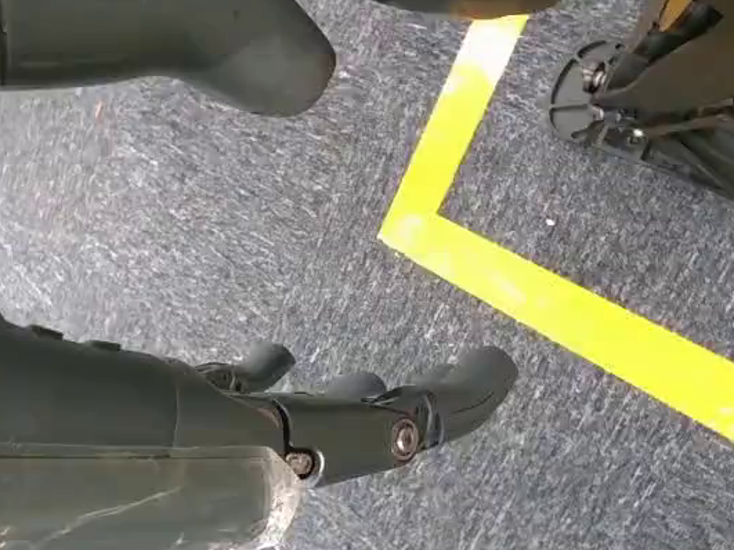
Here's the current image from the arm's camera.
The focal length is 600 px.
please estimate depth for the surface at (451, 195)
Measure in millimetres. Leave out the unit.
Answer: 661
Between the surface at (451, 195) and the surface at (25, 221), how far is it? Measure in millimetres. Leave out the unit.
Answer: 915
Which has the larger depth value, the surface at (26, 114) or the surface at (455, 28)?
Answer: surface at (26, 114)
